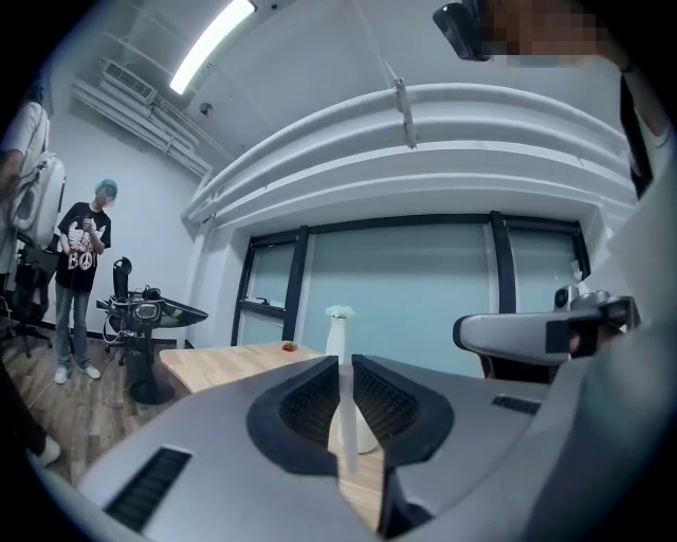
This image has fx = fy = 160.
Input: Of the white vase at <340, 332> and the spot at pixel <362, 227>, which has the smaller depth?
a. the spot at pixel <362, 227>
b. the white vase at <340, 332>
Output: b
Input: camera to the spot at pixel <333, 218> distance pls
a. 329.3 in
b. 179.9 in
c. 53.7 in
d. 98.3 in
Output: c
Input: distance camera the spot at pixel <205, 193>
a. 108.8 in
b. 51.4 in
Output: b
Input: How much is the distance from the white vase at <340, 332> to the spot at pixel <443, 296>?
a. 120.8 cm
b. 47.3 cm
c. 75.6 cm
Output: c
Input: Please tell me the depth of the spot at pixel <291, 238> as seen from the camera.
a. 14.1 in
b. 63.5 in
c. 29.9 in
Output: b
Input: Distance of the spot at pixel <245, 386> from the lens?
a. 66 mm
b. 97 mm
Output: a
